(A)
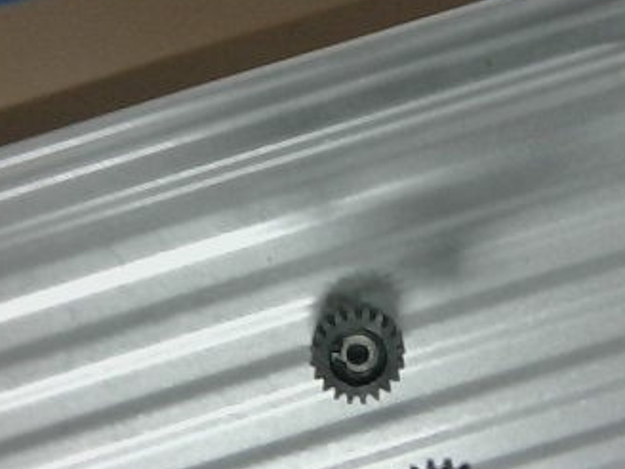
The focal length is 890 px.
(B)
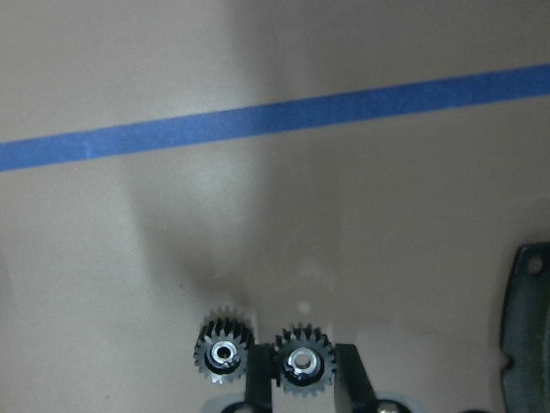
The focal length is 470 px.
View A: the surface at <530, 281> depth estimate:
8.0in
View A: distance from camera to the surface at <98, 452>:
8.3in
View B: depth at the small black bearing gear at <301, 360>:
6.0in
